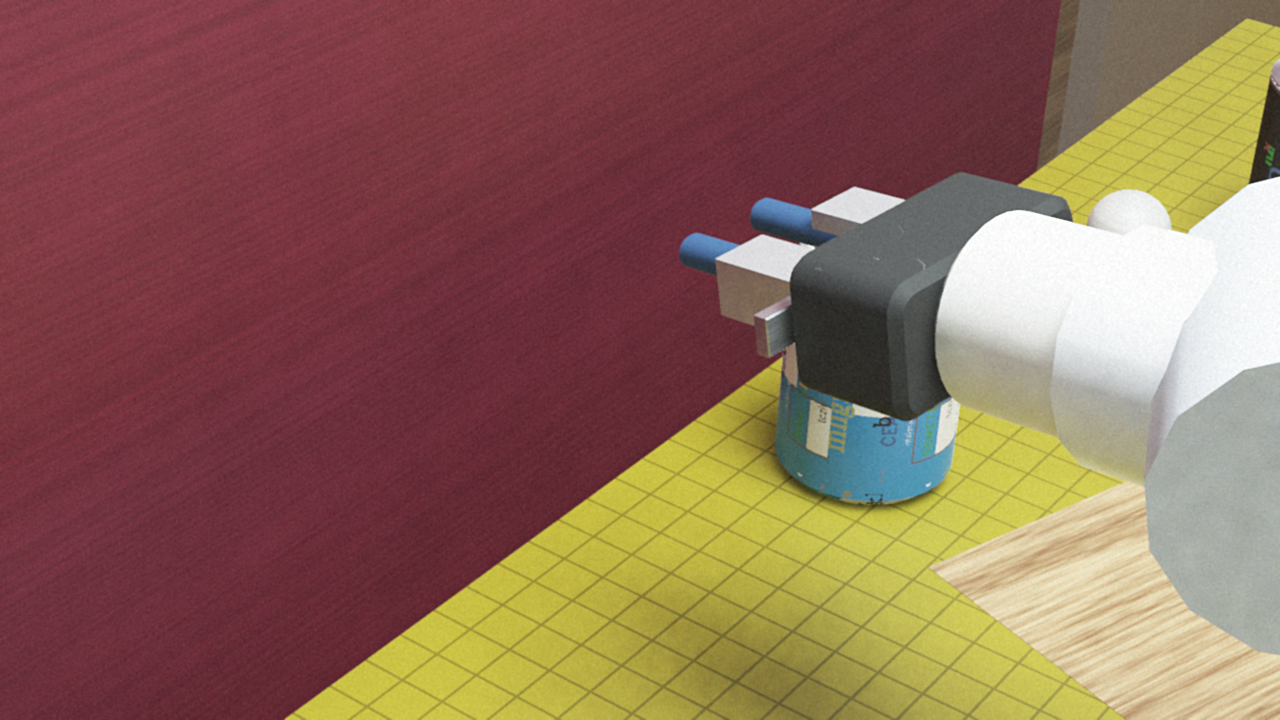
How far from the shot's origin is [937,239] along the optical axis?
0.713 metres

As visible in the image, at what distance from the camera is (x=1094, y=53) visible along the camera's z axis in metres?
2.390

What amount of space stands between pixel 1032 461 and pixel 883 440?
9.3 centimetres

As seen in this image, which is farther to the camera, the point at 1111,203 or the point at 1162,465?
the point at 1111,203

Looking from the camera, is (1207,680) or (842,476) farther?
(842,476)

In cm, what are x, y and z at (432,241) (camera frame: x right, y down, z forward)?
(-9.6, -5.5, 103.0)

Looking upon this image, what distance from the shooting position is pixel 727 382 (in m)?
1.318

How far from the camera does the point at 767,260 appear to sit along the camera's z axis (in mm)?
748

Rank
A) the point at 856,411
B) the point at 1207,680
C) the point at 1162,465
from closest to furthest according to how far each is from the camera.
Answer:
the point at 1162,465
the point at 1207,680
the point at 856,411

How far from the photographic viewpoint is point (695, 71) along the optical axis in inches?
45.97

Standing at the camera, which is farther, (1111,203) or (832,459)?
(1111,203)

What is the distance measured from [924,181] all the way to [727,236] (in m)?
0.237

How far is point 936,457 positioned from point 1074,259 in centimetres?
28.8

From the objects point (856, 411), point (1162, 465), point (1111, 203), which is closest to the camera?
point (1162, 465)

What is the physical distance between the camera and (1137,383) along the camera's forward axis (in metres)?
0.638

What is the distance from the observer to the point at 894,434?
3.058 feet

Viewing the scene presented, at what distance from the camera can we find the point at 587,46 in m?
1.078

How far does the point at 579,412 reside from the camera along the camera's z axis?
1191 mm

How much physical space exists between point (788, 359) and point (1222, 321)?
1.147ft

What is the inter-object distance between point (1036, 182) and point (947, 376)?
548mm

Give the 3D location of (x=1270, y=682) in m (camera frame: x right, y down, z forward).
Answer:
(0.245, 0.125, 0.865)

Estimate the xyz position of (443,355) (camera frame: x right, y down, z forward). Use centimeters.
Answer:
(-9.4, -0.2, 106.9)

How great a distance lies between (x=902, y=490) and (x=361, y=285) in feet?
0.844
